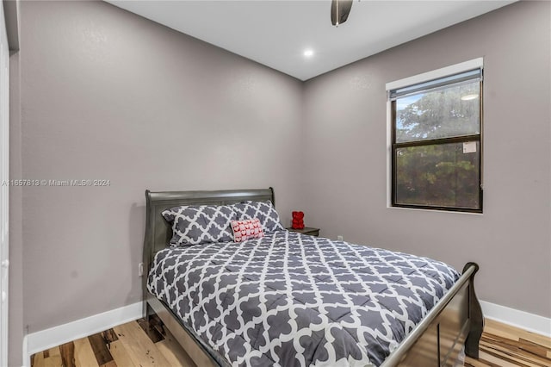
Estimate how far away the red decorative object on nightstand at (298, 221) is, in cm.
362.5
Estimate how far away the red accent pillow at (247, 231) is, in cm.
265.2
